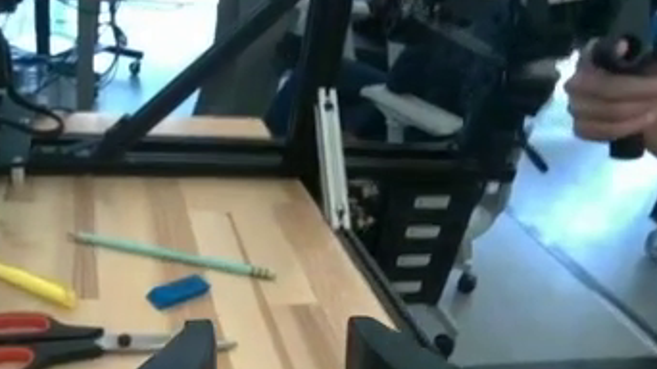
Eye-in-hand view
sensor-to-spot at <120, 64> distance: 3306 millimeters
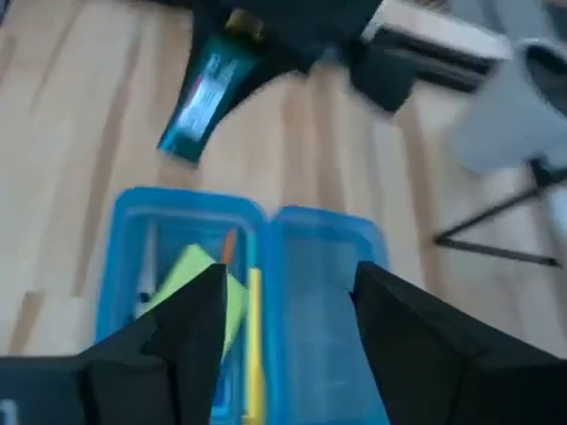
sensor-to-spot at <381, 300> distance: 89 millimeters
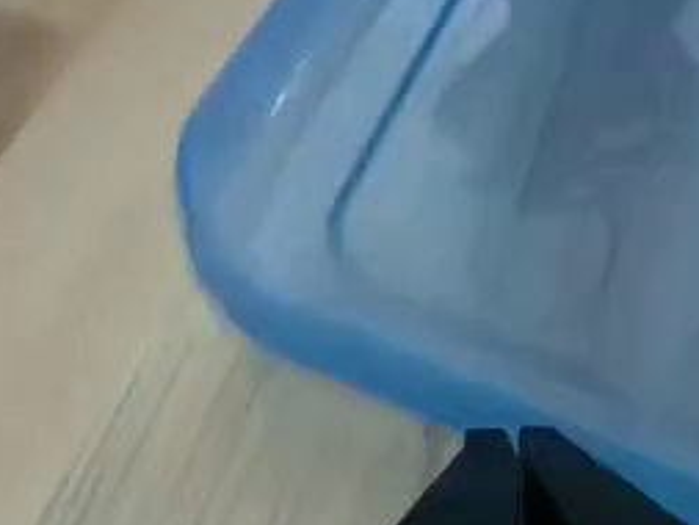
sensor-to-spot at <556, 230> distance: 179 millimeters
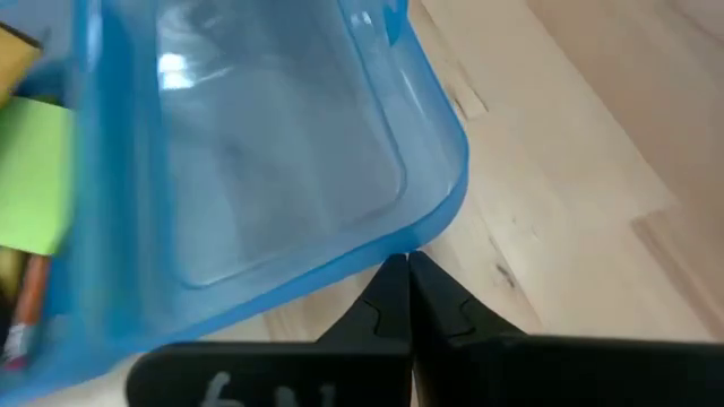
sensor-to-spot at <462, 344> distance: 58 millimeters
